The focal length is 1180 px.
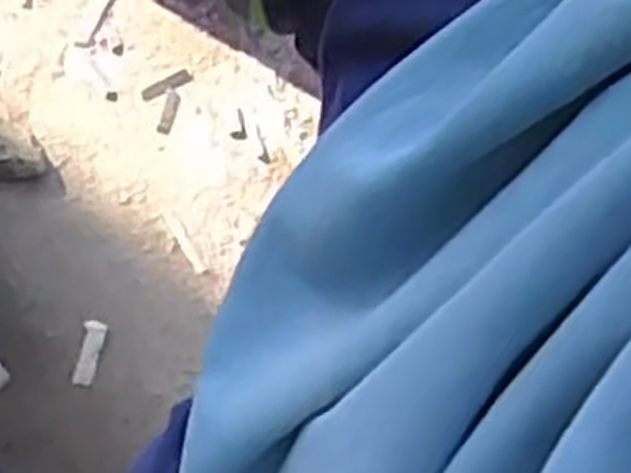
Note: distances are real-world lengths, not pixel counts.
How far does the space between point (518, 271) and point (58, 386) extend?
1.34 metres

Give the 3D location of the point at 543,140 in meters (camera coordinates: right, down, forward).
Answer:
(0.042, -0.018, 0.223)

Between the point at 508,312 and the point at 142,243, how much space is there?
4.583 feet

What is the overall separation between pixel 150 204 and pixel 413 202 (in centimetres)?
139.1

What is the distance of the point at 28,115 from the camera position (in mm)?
1630

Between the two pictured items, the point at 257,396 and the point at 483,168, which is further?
the point at 257,396

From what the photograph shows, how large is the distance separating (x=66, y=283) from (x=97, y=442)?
0.22 metres

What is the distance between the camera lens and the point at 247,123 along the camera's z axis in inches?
66.51

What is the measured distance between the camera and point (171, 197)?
161.9 centimetres

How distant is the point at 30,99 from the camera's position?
1.64 metres

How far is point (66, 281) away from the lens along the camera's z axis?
154.7 cm

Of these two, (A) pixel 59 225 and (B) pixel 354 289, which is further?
(A) pixel 59 225

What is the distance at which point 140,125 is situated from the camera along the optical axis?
1.66 meters

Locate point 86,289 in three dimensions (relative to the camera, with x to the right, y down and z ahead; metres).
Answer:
(-0.303, 0.071, 1.547)

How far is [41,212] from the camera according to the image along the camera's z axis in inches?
61.65

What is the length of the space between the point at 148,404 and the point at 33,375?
15.5cm

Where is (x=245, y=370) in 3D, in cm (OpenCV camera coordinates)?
(-1.7, 3.3, 29.0)

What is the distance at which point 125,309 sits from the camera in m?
1.55

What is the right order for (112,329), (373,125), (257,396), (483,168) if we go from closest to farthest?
(483,168), (373,125), (257,396), (112,329)

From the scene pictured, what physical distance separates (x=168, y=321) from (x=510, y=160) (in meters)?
1.35

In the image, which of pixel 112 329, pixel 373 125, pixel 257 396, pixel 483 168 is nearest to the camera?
pixel 483 168

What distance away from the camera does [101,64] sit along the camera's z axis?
1.68m

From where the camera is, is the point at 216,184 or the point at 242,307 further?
the point at 216,184
